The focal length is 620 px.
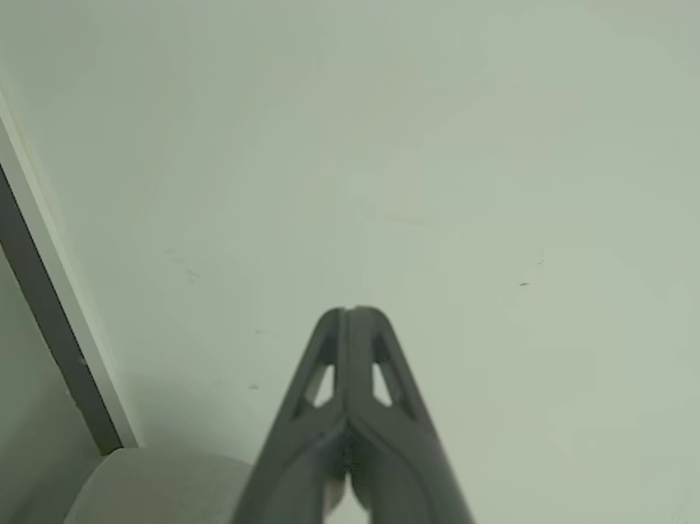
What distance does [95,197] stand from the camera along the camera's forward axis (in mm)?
636

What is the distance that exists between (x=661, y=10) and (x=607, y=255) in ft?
0.651

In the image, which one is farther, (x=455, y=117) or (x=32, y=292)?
(x=32, y=292)

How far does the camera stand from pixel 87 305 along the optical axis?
2.292ft

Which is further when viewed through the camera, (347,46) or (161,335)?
(161,335)

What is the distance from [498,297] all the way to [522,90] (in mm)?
187

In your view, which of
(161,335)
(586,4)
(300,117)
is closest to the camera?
(586,4)

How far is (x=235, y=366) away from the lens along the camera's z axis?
725mm

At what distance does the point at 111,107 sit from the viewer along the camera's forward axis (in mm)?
593

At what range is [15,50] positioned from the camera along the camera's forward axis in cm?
57.0

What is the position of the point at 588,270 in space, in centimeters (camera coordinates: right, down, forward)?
(21.6, 0.8, 55.2)

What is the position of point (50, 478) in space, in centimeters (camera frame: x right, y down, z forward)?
(-37.8, 27.4, 74.5)

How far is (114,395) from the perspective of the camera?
75.8 centimetres

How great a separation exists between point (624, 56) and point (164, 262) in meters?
0.482

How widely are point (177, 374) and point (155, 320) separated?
3.14 inches

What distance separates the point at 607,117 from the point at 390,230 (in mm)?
212

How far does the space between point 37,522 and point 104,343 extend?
22.8 cm

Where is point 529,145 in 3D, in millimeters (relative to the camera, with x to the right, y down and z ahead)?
(151, -98, 520)

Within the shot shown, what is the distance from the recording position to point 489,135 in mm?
527

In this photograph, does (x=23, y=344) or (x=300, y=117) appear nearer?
(x=300, y=117)

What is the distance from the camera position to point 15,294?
72.2 centimetres

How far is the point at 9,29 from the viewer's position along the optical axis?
56.2 centimetres

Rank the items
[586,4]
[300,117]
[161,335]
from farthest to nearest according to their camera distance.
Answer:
[161,335]
[300,117]
[586,4]
